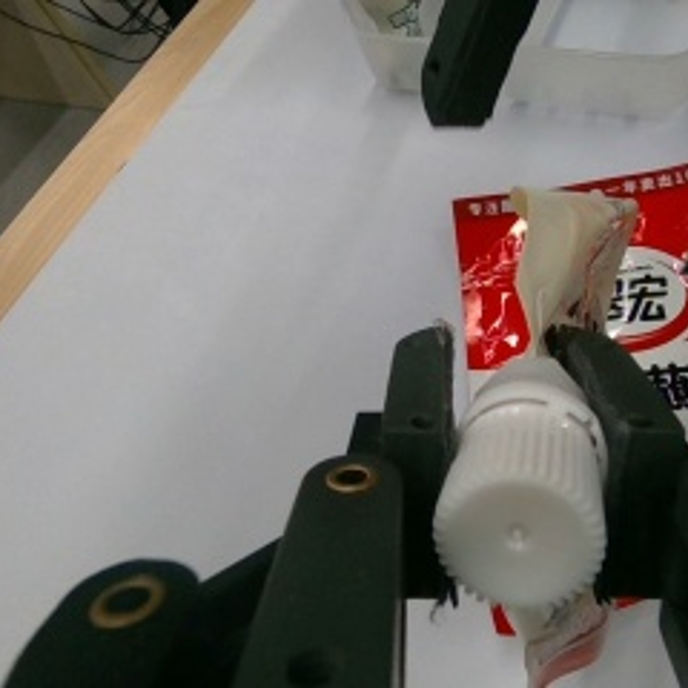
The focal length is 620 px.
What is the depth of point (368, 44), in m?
0.406
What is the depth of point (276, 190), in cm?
40.5
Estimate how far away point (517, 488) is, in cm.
7.2
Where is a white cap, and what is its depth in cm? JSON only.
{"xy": [520, 531], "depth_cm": 7.3}
